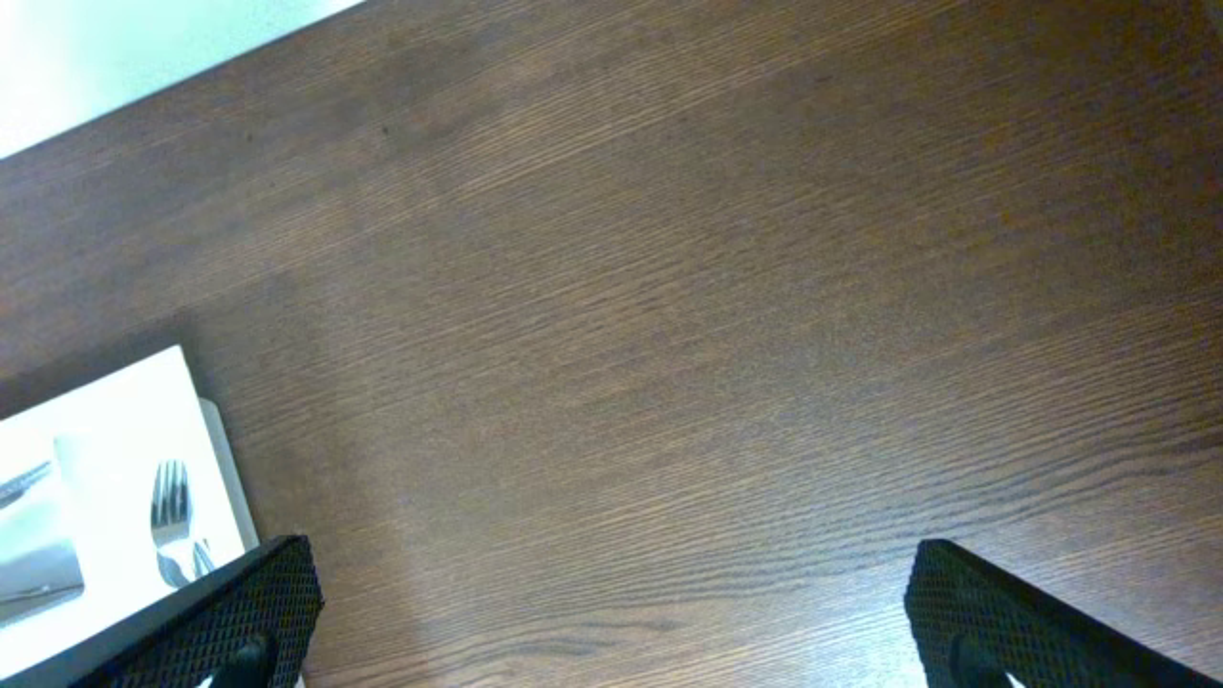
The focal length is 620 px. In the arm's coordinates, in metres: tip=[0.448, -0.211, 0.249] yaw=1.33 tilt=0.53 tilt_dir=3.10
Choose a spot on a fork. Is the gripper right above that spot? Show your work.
Fork: pixel (171, 515)
Spot straight below the gripper: (659, 446)
Offset right in the picture: about -0.285 m
Offset up in the picture: about -0.044 m
Picture right, in the arm's axes = (cos(yaw), sin(yaw)) = (cos(1.33), sin(1.33)) = (0.238, 0.971)
Picture up, in the arm's axes = (-sin(yaw), cos(yaw)) = (-0.971, 0.238)
Move = offset right * picture right + offset up * picture up = -0.285 * (0.238, 0.971) + (-0.044) * (-0.971, 0.238) = (-0.025, -0.287) m
Goal = tip + move = (0.448, -0.211) + (-0.025, -0.287) = (0.423, -0.498) m
Distance to move = sqrt((-0.025)^2 + (-0.287)^2) = 0.288 m
Lined up (within 0.02 m)? 0.288 >= 0.02, so no
